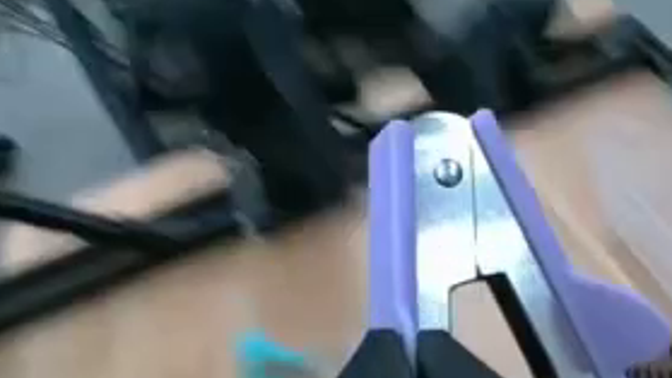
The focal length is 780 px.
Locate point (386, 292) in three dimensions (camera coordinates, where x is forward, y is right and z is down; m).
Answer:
(0.114, 0.007, 0.015)

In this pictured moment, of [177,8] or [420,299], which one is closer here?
[420,299]

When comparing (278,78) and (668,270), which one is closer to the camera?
(278,78)

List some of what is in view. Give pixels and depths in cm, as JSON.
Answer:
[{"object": "purple staple remover", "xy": [499, 261], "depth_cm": 12.5}]

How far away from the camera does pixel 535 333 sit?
0.123m

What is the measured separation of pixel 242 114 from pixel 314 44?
4.1cm

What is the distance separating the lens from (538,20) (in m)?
0.350

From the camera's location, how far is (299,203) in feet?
2.473

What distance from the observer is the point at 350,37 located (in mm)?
320

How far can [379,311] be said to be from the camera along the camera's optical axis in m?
0.113

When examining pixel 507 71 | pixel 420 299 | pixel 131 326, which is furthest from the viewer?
pixel 131 326

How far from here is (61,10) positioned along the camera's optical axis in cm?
186.5

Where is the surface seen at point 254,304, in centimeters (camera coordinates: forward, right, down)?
(69.3, -7.3, 10.3)

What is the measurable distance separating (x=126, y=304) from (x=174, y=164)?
20.8 cm

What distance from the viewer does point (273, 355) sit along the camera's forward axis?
23.57 inches

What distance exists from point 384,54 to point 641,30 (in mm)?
550

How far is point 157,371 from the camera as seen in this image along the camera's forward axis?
66.5 centimetres

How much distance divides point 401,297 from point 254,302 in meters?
0.592
